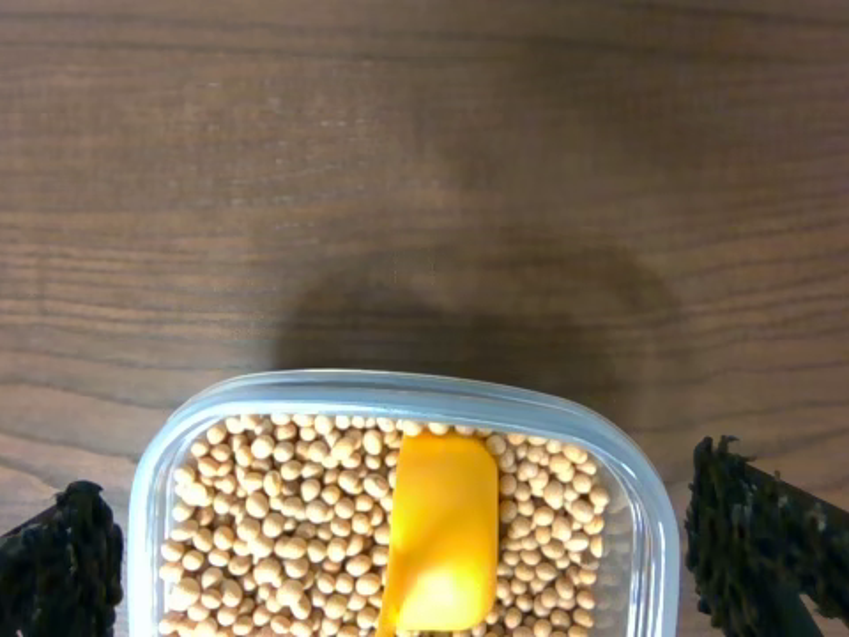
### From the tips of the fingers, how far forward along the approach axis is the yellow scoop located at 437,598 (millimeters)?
Approximately 42 millimeters.

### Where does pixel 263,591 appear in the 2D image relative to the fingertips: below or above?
Below.

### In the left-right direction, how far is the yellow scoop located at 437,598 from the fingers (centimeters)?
Right: 1.5 centimeters.

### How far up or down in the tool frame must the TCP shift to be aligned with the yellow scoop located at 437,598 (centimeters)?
Down: 6.8 centimeters.

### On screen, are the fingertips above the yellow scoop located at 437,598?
Yes.

